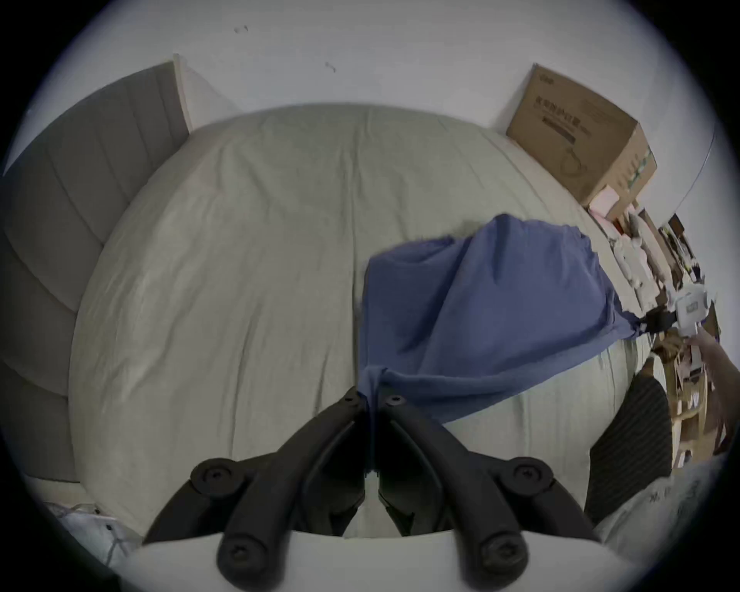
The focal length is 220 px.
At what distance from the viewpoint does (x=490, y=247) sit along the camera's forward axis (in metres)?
0.262

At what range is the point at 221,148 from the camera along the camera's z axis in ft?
1.307

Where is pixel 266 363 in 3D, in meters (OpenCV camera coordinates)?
(-0.099, 0.064, 0.188)

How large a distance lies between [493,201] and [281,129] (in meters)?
0.572

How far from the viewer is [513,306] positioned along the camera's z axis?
0.768 feet

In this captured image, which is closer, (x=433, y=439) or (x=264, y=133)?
(x=433, y=439)

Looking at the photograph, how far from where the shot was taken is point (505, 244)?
0.851ft

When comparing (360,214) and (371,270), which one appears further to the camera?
(360,214)

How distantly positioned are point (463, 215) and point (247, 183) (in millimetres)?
379

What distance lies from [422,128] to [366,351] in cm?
69.5

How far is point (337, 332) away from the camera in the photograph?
0.212 meters

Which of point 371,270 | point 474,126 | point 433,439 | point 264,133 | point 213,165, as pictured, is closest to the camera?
point 433,439

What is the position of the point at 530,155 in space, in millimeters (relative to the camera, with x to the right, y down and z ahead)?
(739, -653, 695)

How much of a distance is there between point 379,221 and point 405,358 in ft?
0.626

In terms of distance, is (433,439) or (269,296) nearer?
(433,439)

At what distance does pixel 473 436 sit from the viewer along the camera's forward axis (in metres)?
0.175

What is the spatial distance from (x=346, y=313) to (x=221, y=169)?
42.6cm

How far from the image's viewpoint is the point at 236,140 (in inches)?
16.72

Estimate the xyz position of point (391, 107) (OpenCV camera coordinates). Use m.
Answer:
(0.084, -0.773, 0.672)

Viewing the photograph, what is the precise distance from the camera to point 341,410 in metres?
0.082

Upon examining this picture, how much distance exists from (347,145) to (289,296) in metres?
0.389

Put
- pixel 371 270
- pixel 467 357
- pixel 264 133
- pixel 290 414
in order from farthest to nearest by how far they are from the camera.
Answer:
pixel 264 133
pixel 371 270
pixel 467 357
pixel 290 414

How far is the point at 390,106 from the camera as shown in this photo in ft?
2.248
